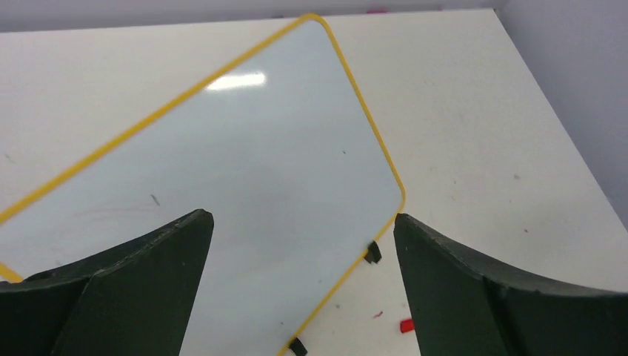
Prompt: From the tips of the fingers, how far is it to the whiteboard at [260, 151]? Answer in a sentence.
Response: The whiteboard at [260, 151] sits 0.173 m from the gripper's fingertips.

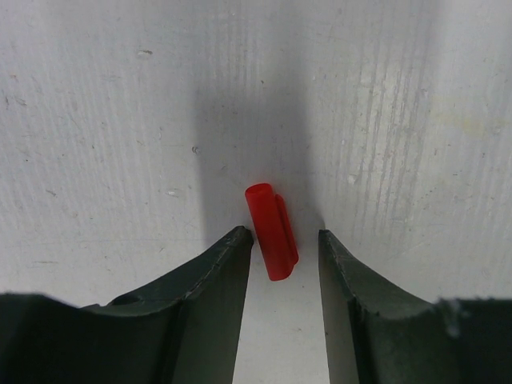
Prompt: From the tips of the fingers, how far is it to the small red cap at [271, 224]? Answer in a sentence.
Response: The small red cap at [271, 224] sits 0.011 m from the gripper's fingertips.

